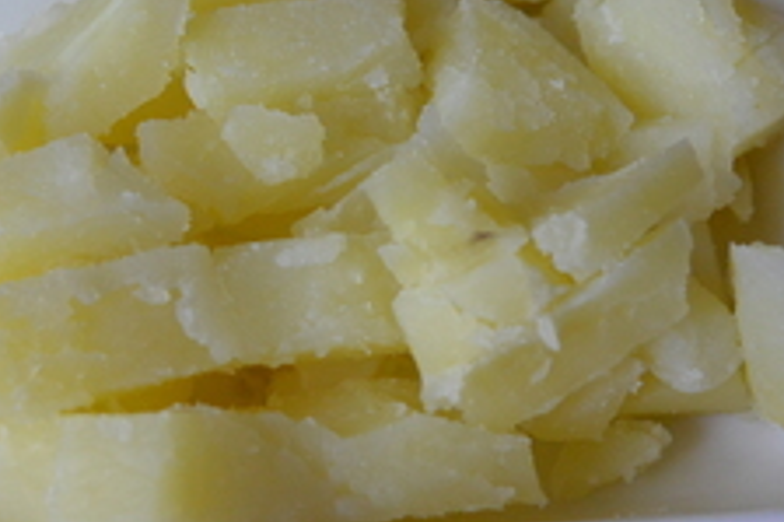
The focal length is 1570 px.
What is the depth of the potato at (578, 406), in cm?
23.3
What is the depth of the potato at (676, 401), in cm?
24.2
